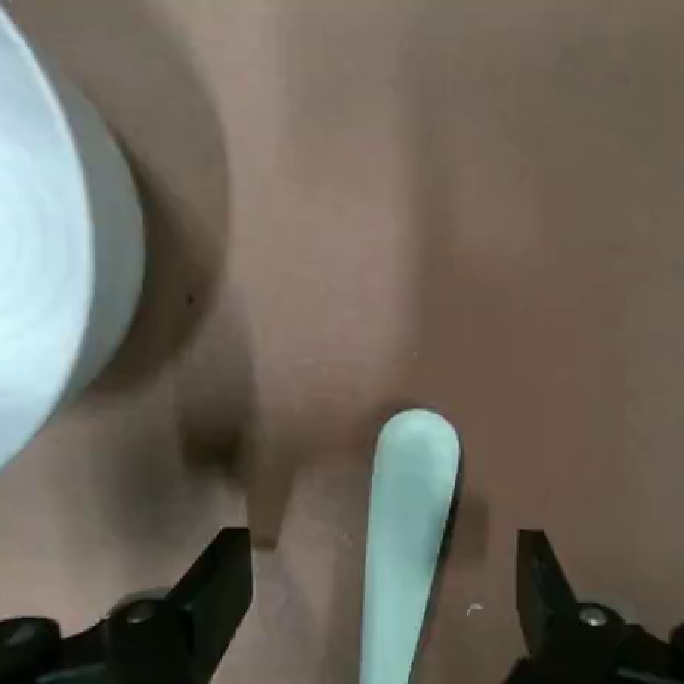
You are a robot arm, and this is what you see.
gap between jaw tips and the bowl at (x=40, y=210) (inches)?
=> Close to 5.0 inches.
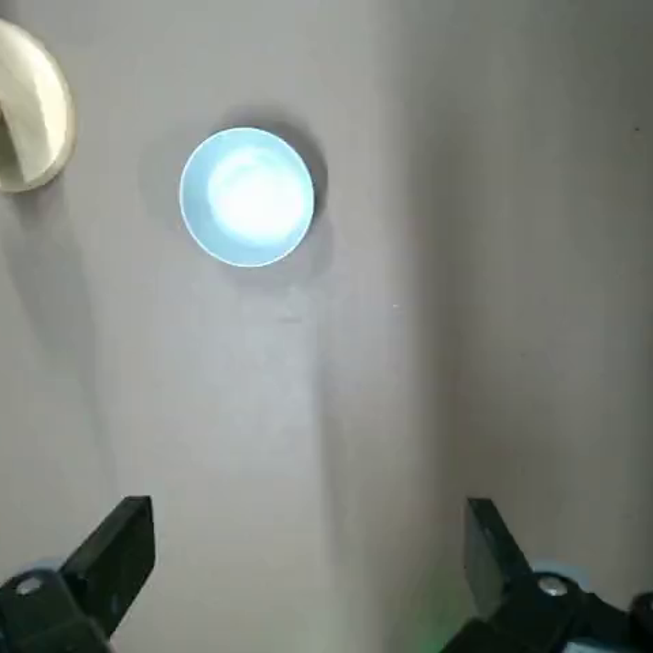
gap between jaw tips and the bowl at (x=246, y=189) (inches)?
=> Close to 15.8 inches.
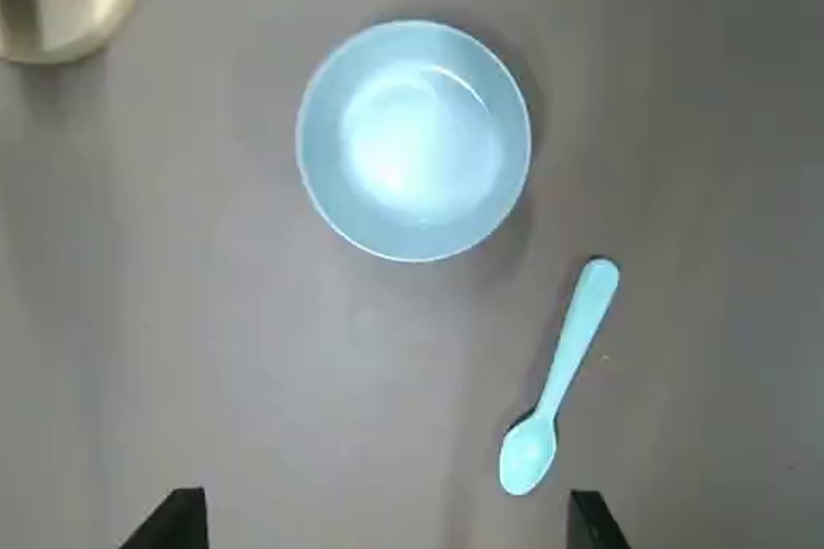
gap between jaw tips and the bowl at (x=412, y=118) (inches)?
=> Close to 9.7 inches.
